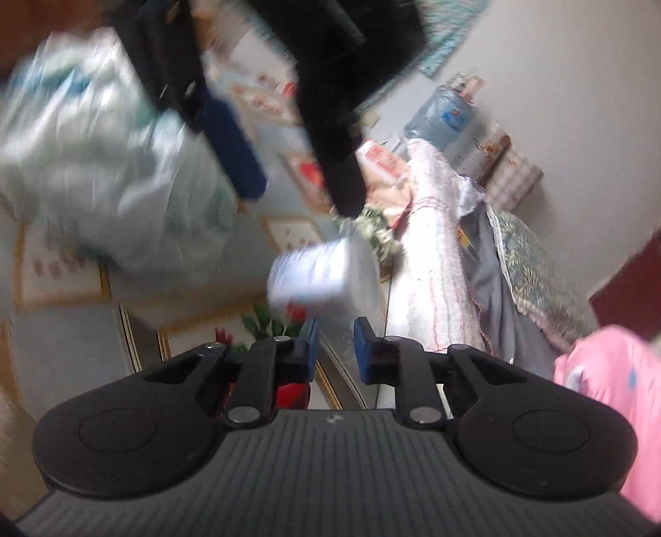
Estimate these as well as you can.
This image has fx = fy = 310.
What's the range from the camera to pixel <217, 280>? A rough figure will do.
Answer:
20cm.
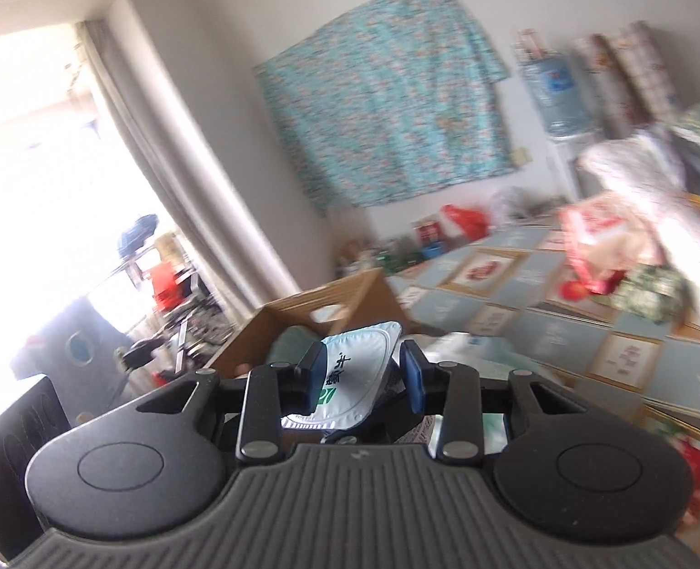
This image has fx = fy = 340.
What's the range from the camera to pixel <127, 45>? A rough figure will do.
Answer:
130cm.
